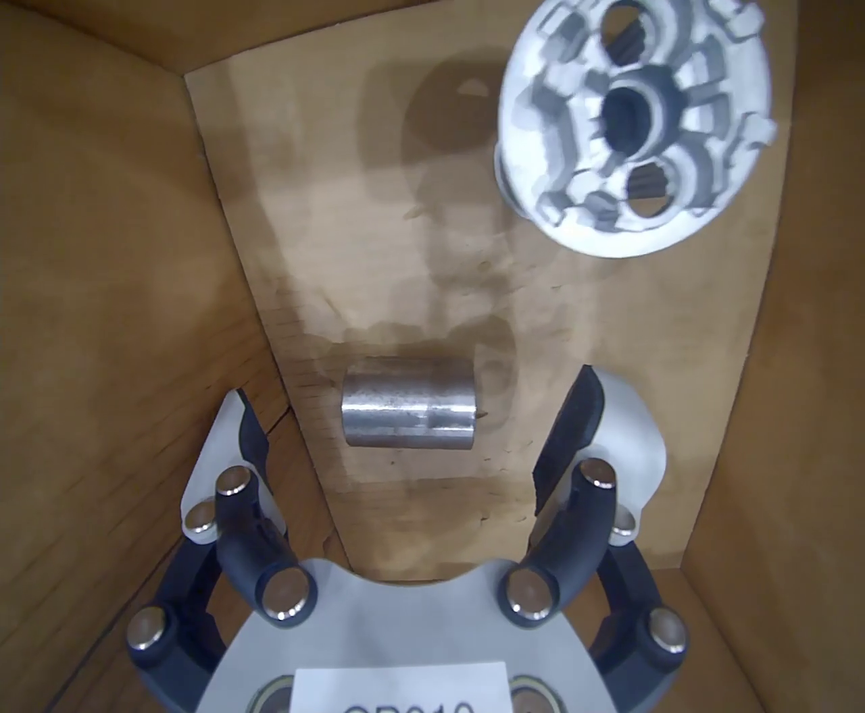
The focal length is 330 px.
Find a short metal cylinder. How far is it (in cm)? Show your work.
Pixel: (407, 412)
Edges: (341, 403), (477, 403)
Apparent span = 477 − 341 = 136 px
Actual span ≈ 5.2 cm
Depth = focal length × actual span ÷ apparent span = 330 × 5.2 ÷ 136 = 12.6 cm
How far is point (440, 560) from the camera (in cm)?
20.9
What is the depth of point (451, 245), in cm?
13.1
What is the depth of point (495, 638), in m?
0.051
